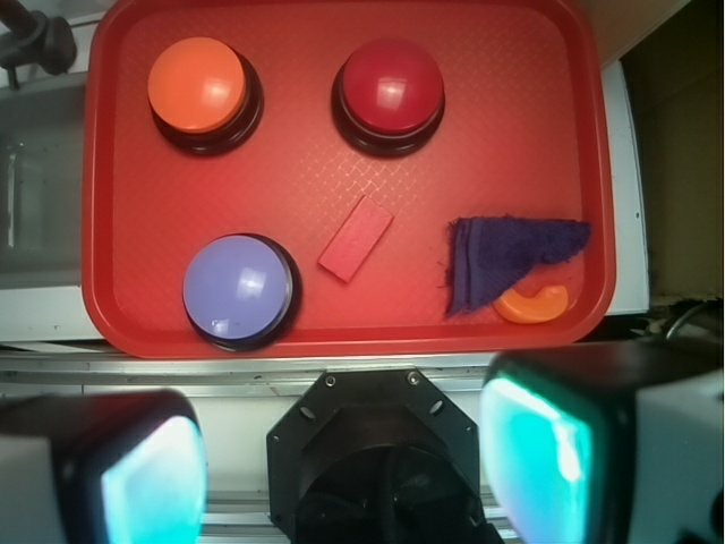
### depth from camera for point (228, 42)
Its depth is about 0.29 m.

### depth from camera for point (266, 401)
Its depth is about 0.29 m.

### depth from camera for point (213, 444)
Its depth is about 0.29 m.

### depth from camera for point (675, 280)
Its depth is about 0.29 m.

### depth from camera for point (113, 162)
Its depth is about 0.28 m.

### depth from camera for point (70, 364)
Its depth is about 0.29 m.

